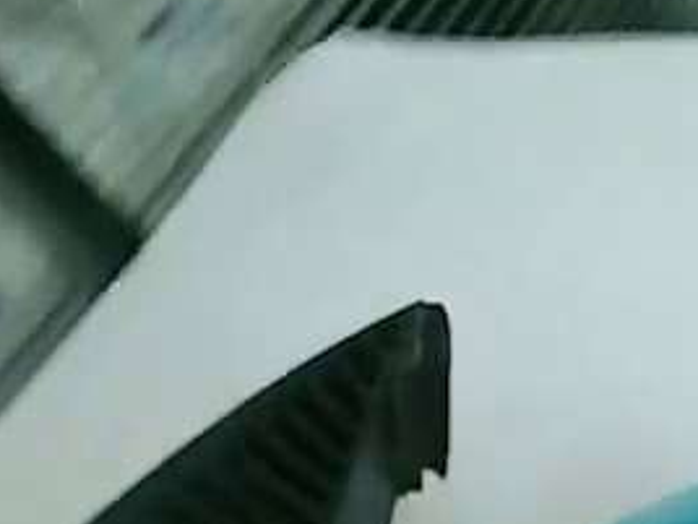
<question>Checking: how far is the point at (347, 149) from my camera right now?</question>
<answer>roughly 67.3cm</answer>
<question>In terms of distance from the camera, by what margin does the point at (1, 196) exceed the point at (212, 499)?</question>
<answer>roughly 63.6cm</answer>
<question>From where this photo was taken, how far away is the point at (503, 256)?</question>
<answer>roughly 54.4cm</answer>
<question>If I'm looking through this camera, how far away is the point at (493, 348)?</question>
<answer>roughly 50.9cm</answer>
